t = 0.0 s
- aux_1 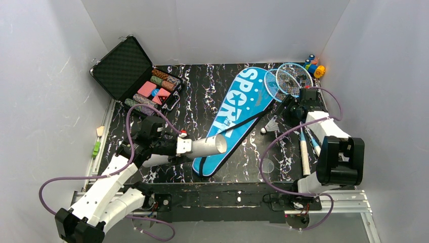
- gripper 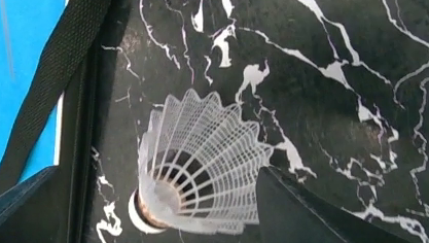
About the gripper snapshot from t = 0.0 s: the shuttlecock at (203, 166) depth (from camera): 221 millimetres
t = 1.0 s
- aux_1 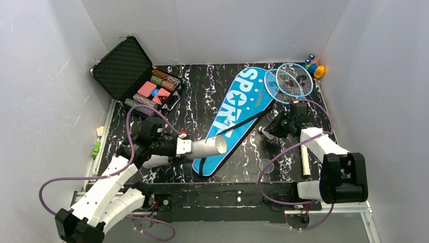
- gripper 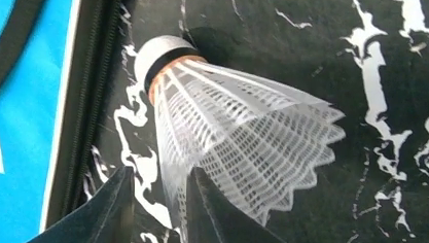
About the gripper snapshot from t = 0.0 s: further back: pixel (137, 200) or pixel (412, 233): Pixel (137, 200)
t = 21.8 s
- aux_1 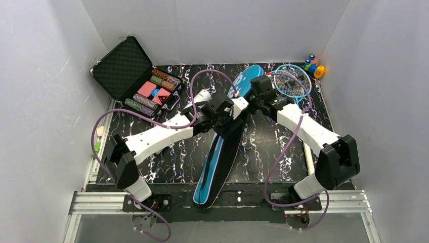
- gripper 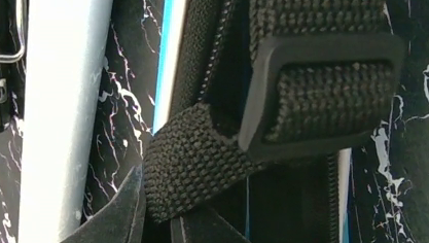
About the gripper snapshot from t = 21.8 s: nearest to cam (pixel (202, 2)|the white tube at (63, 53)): Pixel (202, 2)
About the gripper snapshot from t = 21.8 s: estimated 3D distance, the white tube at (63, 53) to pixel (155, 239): 292 millimetres
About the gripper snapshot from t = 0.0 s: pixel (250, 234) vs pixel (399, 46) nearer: Pixel (399, 46)
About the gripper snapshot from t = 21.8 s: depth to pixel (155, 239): 90 millimetres
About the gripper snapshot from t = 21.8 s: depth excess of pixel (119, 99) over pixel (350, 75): 310 millimetres
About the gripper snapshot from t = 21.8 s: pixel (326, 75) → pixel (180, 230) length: 42 millimetres
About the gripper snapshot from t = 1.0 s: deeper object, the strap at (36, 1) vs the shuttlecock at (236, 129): The strap
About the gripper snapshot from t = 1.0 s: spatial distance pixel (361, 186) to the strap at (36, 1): 160 millimetres
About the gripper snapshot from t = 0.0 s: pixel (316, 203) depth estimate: 112 millimetres
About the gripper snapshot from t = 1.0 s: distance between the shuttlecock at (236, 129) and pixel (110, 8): 89 millimetres
